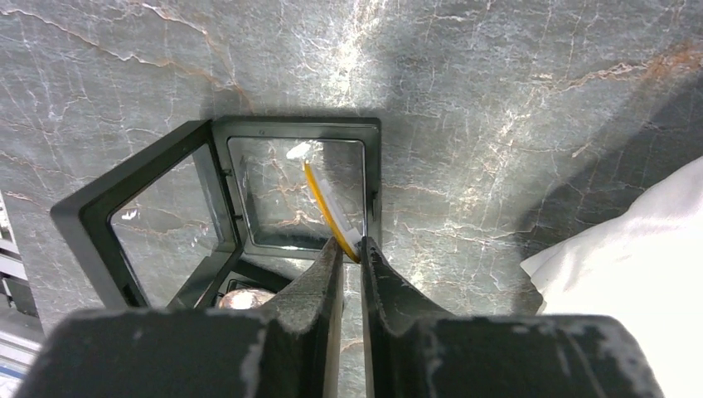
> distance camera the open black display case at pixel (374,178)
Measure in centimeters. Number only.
15
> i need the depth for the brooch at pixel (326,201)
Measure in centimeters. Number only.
15
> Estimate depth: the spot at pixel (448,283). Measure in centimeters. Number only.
18
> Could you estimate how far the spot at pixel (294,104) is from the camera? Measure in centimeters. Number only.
14
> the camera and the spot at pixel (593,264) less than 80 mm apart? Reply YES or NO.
NO
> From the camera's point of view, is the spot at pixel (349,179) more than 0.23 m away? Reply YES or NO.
NO
